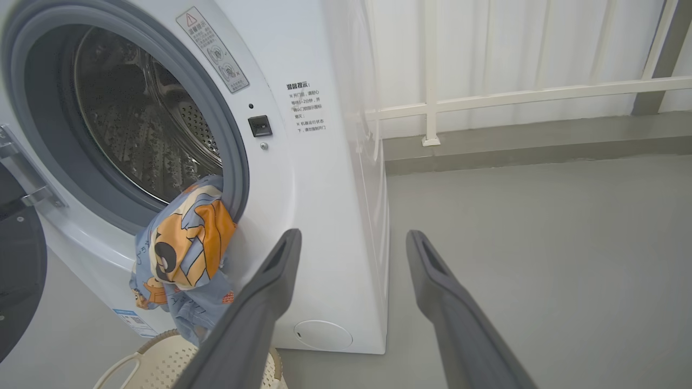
Do you think the white railing at (514, 97) or the spot at pixel (208, 23) is closer to the camera?
Answer: The spot at pixel (208, 23)
Which sits further from the lens, the spot at pixel (285, 138) or the spot at pixel (240, 193)?
Answer: The spot at pixel (240, 193)
Give me the range from the camera to the spot at pixel (241, 95).
Answer: 0.262 m
Find the real distance, not the image one, between the spot at pixel (208, 23) and the white railing at (514, 97).
Answer: 0.949 m
How far would I have to move to get from the spot at pixel (469, 109) to the spot at pixel (486, 125) in a straight line?
Answer: 0.094 m
Tell me the distance from the viewpoint to the spot at pixel (469, 109).
Answer: 0.978 m
